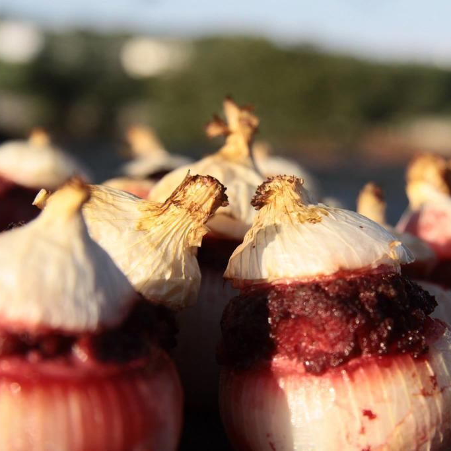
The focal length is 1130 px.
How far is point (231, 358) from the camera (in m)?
0.29
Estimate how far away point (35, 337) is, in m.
0.25
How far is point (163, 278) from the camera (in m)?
0.29
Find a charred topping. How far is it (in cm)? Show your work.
Pixel: (325, 321)
Edges: (222, 332), (431, 312)
Apparent span = √((431 − 222)² + (332 − 312)²) = 210 px
Real span ≈ 5.3 cm
Depth = focal length × real span ÷ apparent span = 1130 × 5.3 ÷ 210 = 28.5 cm
